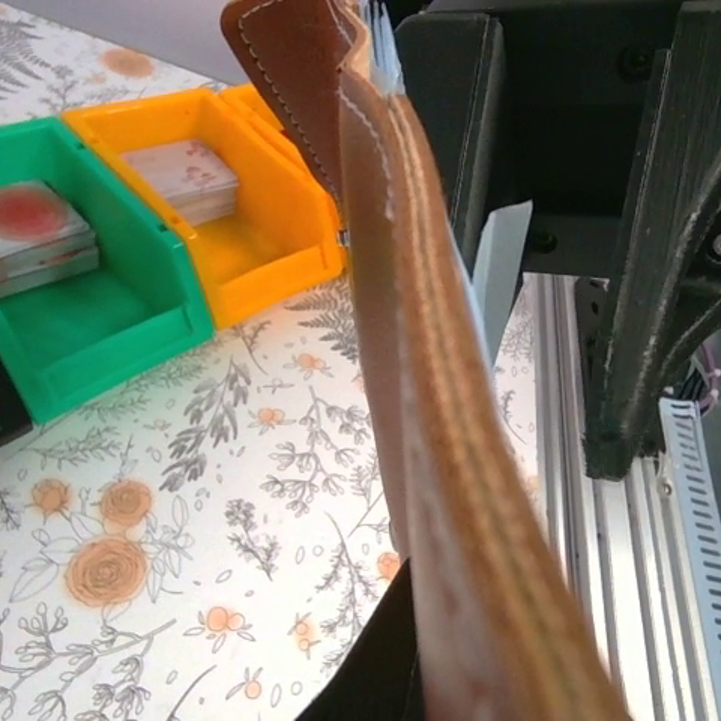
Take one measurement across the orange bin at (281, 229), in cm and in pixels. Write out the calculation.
Physical span ≈ 18.2 cm
Edge pixels: (152, 100), (295, 292)
Apparent span = √((295 - 152)² + (292 - 100)²) = 239 px
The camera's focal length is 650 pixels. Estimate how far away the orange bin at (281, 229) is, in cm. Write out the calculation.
Depth = focal length × physical span / apparent span = 650 × 18.2 / 239 = 49.5 cm
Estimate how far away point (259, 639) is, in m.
0.36
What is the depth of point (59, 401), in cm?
36.5
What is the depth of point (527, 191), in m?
0.16
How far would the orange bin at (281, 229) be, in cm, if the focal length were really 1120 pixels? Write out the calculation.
Depth = focal length × physical span / apparent span = 1120 × 18.2 / 239 = 85.3 cm
